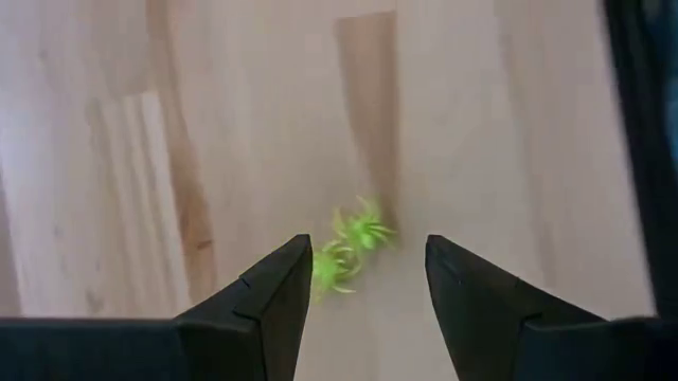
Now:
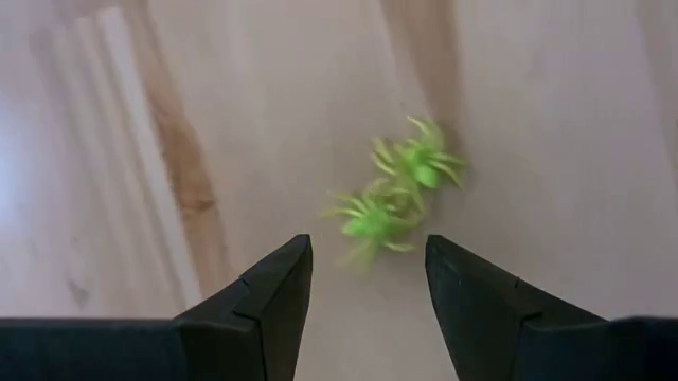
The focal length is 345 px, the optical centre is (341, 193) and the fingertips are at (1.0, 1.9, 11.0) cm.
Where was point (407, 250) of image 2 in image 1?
[350, 293]
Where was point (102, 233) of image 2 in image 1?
[120, 258]
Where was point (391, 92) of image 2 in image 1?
[350, 170]
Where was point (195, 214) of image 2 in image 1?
[195, 251]
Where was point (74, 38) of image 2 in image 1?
[119, 111]
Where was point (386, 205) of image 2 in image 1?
[337, 259]
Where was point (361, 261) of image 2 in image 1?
[315, 301]
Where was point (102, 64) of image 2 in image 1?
[138, 131]
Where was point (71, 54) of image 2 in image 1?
[115, 122]
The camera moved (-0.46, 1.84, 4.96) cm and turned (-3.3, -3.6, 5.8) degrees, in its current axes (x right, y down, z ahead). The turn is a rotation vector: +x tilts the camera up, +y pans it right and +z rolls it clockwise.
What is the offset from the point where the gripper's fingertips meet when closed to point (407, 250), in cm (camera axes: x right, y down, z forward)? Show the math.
Same point in image 1: (350, 293)
Lens distortion: small
Corrected for the turn = (350, 293) rotated by (3.3, 3.6, -5.8) degrees = (380, 270)
Shift in x = 380 − 407 = -27 px
Pixels from centre = 380 − 341 = 39 px
Depth = (focal length × move right − pixels from centre × move ahead) ÷ shift = (345 × (-0.46) − 39 × 4.96) ÷ (-27) = (-158.7 − 193.44) ÷ (-27) = -352.14 ÷ (-27) = 13.0 cm
Right of the camera = (x − centre x) × depth ÷ focal length = (407 − 341) × 13.0 ÷ 345 = 2.5 cm
Down from the camera = (y − centre y) × depth ÷ focal length = (250 − 193) × 13.0 ÷ 345 = 2.1 cm
Offset = (right, down, depth) − fingertips = (2.5, 2.1, 13.0) − (1.0, 1.9, 11.0) = (1.5, 0.2, 2.0) cm
Is that point where the fingertips would close? no
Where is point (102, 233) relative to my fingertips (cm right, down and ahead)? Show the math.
Same point in image 1: (120, 258)
Lens distortion: small
Corrected for the turn = (120, 258) rotated by (3.3, 3.6, -5.8) degrees = (158, 256)
Shift in x = 158 − 102 = 56 px
Pixels from centre = 158 − 341 = -183 px
Depth = (focal length × move right − pixels from centre × move ahead) ÷ shift = (345 × (-0.46) − (-183) × 4.96) ÷ 56 = (-158.7 − (-907.68)) ÷ 56 = 748.98 ÷ 56 = 13.4 cm
Right of the camera = (x − centre x) × depth ÷ focal length = (102 − 341) × 13.4 ÷ 345 = -9.3 cm
Down from the camera = (y − centre y) × depth ÷ focal length = (233 − 193) × 13.4 ÷ 345 = 1.6 cm
Offset = (right, down, depth) − fingertips = (-9.3, 1.6, 13.4) − (1.0, 1.9, 11.0) = (-10.3, -0.3, 2.4) cm
Is that point where the fingertips would close? no
